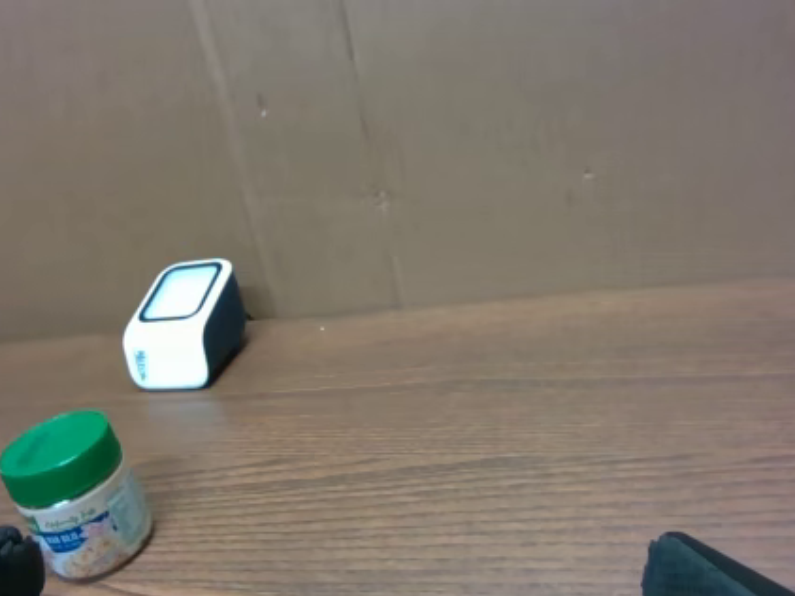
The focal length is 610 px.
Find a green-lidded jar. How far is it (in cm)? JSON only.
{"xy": [72, 487], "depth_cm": 34.7}
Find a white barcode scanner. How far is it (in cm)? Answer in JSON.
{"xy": [181, 340], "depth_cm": 56.1}
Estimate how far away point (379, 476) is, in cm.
40.7
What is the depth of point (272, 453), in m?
0.46
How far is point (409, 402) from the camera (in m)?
0.48
